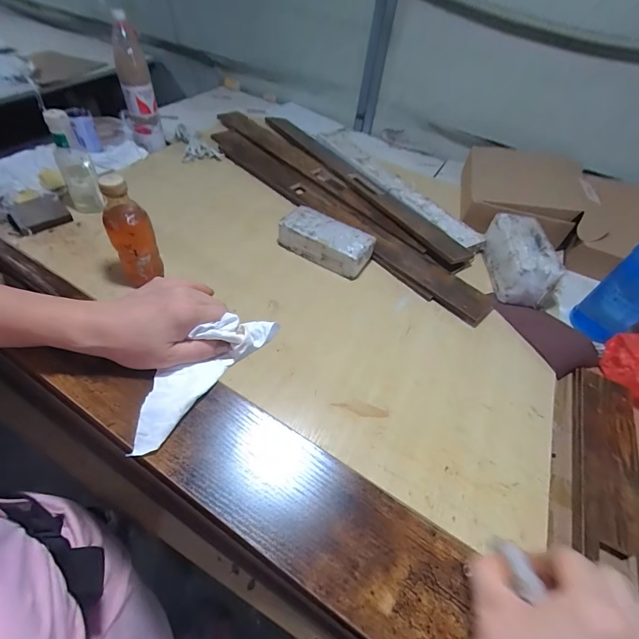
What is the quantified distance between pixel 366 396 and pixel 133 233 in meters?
0.491

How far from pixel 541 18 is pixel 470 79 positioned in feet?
0.702

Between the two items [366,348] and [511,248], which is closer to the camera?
[366,348]

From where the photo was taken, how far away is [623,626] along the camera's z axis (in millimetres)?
171

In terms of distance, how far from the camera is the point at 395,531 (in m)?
0.253

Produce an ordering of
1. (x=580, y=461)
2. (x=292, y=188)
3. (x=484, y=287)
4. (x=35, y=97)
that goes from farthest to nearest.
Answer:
(x=35, y=97) → (x=292, y=188) → (x=484, y=287) → (x=580, y=461)

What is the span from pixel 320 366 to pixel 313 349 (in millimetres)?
34

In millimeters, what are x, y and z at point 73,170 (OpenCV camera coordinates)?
(-544, -329, 753)

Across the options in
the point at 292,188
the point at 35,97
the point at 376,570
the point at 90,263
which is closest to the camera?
the point at 376,570

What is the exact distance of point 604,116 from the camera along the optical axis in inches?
47.22

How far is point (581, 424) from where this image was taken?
0.582 meters

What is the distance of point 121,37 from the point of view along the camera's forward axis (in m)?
1.023

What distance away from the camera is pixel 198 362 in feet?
1.055

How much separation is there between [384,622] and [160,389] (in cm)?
24.0

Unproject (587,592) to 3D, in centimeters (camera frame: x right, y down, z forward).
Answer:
(14.9, 15.2, 19.0)

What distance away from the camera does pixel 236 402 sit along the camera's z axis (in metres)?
0.307

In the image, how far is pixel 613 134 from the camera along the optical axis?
4.029ft

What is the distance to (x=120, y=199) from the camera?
0.555 metres

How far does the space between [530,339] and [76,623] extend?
0.786 metres

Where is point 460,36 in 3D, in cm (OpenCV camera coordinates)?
(41.1, -82.3, 101.0)

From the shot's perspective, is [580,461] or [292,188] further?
[292,188]

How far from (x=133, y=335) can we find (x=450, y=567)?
1.001 ft
